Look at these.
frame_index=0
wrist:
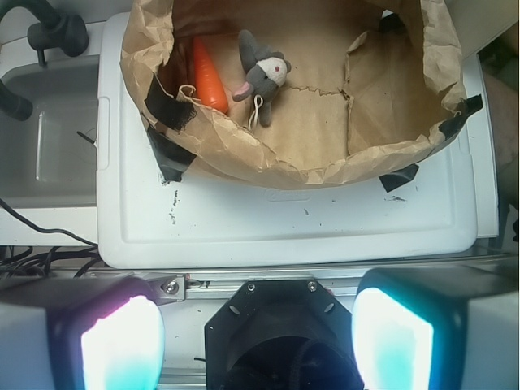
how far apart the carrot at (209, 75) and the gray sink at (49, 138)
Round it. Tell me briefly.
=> The distance is about 26 centimeters.
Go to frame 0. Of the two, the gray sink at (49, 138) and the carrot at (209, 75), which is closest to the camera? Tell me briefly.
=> the carrot
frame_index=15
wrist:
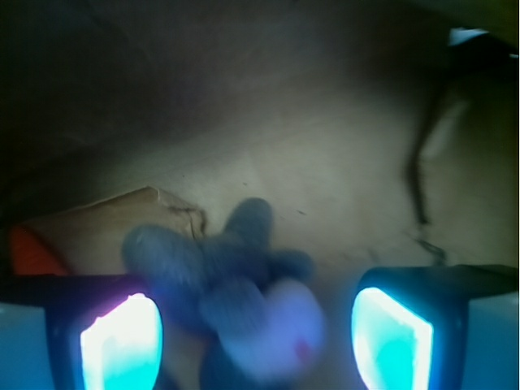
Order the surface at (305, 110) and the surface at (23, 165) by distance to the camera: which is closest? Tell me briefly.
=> It looks like the surface at (23, 165) is nearer.
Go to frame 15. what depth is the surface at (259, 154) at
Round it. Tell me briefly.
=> Depth: 12 centimeters.
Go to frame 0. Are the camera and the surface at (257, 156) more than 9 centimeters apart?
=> Yes
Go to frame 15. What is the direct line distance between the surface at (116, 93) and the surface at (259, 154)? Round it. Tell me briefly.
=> Straight line: 6 centimeters.
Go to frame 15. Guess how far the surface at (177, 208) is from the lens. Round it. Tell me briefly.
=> Close to 11 centimeters.
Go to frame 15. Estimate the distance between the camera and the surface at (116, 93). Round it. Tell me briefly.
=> Close to 9 centimeters.
